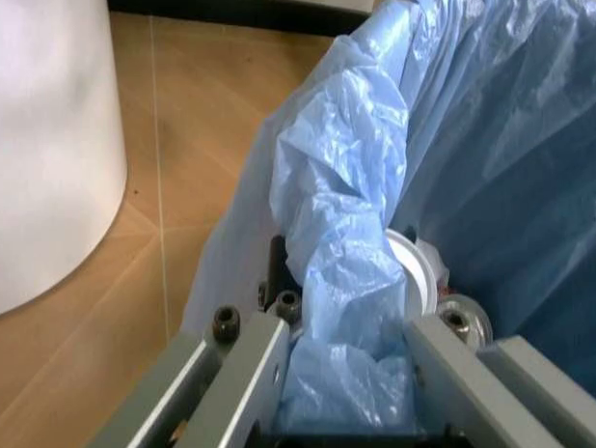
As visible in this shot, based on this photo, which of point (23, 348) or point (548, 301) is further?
point (23, 348)

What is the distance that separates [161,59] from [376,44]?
0.637m

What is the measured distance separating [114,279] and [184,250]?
0.097 meters

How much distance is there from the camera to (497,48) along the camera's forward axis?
0.168 meters

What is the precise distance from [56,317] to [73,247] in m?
0.067

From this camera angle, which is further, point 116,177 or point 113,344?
point 116,177

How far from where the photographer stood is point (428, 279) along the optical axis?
0.685ft

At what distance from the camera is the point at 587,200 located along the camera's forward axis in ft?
0.614

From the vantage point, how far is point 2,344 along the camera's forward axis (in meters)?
0.353

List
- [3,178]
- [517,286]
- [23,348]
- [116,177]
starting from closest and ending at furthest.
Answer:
[517,286], [3,178], [23,348], [116,177]

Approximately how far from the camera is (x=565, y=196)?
0.193 metres

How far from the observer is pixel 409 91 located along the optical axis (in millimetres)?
164

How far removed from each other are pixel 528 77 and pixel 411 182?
8.0cm

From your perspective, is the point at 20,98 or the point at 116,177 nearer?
the point at 20,98

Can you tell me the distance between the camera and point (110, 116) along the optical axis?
1.266 feet

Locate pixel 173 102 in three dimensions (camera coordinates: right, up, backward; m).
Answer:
(-0.239, 0.174, -0.598)

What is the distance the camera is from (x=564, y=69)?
16.6 centimetres

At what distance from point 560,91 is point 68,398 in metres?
0.484

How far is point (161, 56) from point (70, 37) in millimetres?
401

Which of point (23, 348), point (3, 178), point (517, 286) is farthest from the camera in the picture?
point (23, 348)

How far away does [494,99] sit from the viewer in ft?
0.620

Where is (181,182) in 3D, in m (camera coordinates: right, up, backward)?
(-0.193, 0.051, -0.520)

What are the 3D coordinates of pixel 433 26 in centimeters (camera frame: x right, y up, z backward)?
(6.5, 7.0, -15.0)
